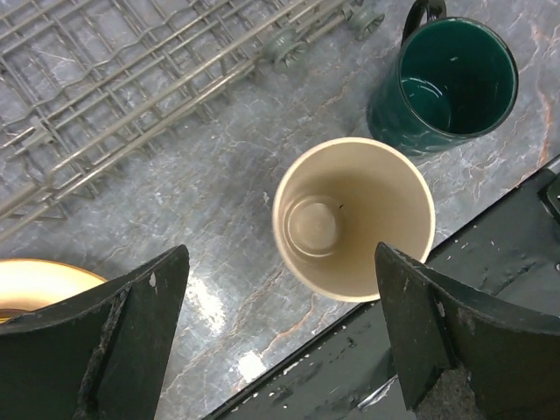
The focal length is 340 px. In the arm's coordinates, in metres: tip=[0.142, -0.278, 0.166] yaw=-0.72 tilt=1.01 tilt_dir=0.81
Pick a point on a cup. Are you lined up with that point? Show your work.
Cup: at (353, 194)
Spot straight below the gripper: (278, 254)
Error right in the image ≈ 0.063 m
Error up in the image ≈ 0.046 m
Image right, in the arm's axes = (cos(yaw), sin(yaw)) = (cos(-0.72), sin(-0.72)) = (0.752, -0.659)
Image up, in the arm's axes = (-sin(yaw), cos(yaw)) = (0.659, 0.752)
Move = error right · image right + error up · image up = 0.063 · (0.752, -0.659) + 0.046 · (0.659, 0.752) = (0.078, -0.007) m
Goal = tip + move = (0.142, -0.278) + (0.078, -0.007) = (0.220, -0.285) m
Length of the move = √(0.078² + (-0.007)²) = 0.078 m
Lined up (within 0.02 m)? 0.078 ≥ 0.02, so no
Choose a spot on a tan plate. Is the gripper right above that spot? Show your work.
Tan plate: at (33, 284)
Spot straight below the gripper: (278, 254)
Error right in the image ≈ -0.189 m
Error up in the image ≈ -0.023 m
Image right, in the arm's axes = (cos(yaw), sin(yaw)) = (cos(-0.72), sin(-0.72)) = (0.752, -0.659)
Image up, in the arm's axes = (-sin(yaw), cos(yaw)) = (0.659, 0.752)
Move = error right · image right + error up · image up = -0.189 · (0.752, -0.659) + (-0.023) · (0.659, 0.752) = (-0.157, 0.107) m
Goal = tip + move = (0.142, -0.278) + (-0.157, 0.107) = (-0.015, -0.171) m
Length of the move = √((-0.157)² + 0.107²) = 0.190 m
Lined up (within 0.02 m)? 0.190 ≥ 0.02, so no
